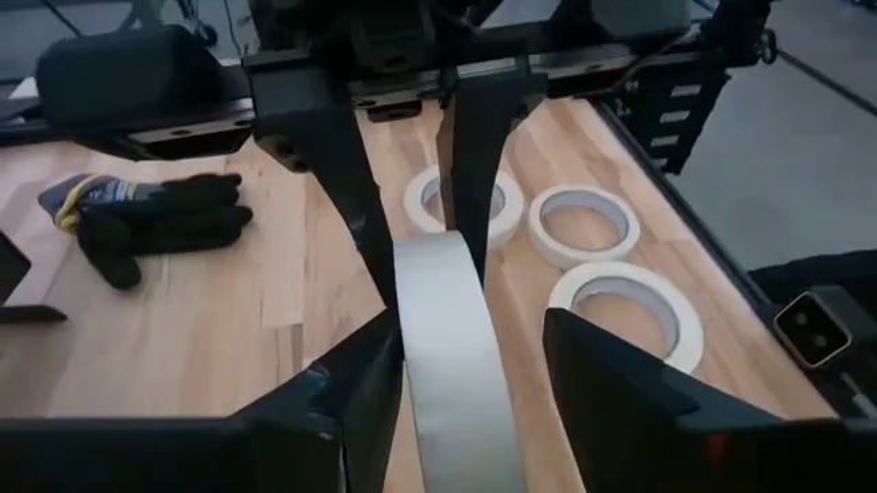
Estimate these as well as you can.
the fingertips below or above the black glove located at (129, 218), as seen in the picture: below
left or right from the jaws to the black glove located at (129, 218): left
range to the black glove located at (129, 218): 393 mm
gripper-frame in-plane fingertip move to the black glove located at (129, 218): 291 mm left; 51 mm down
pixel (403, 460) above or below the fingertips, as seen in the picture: below
